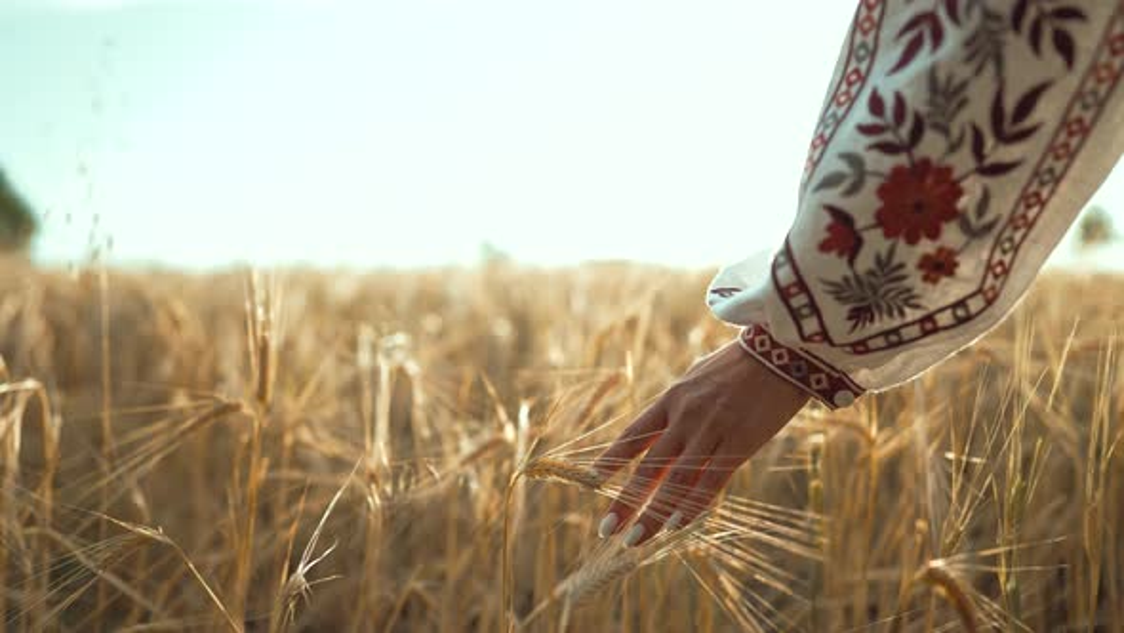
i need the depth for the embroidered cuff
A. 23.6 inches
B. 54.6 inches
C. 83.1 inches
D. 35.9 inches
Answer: D
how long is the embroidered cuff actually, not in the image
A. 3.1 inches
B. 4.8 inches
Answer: A
